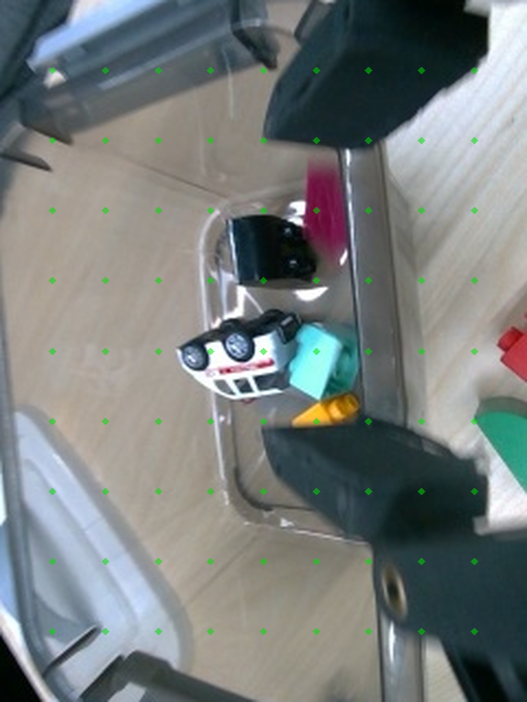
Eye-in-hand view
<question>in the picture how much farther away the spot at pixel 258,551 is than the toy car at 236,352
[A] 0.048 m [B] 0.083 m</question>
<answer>[A]</answer>
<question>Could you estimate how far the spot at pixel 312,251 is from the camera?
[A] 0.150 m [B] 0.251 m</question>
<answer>[B]</answer>
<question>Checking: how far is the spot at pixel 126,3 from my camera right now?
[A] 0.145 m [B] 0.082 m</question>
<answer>[A]</answer>
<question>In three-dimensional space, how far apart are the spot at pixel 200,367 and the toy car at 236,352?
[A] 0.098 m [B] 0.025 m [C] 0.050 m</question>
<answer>[B]</answer>
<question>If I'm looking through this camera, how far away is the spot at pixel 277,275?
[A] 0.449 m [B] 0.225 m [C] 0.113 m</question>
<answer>[B]</answer>
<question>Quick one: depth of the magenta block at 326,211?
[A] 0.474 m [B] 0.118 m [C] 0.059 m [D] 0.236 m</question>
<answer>[D]</answer>
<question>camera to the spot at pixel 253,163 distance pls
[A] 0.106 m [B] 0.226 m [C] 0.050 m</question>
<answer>[B]</answer>
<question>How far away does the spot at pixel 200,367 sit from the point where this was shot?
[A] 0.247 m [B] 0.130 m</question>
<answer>[A]</answer>
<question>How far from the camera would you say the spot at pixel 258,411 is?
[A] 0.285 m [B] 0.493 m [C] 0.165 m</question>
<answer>[A]</answer>
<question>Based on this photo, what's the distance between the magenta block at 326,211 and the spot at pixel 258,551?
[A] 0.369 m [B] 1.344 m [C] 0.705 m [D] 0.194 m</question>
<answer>[D]</answer>
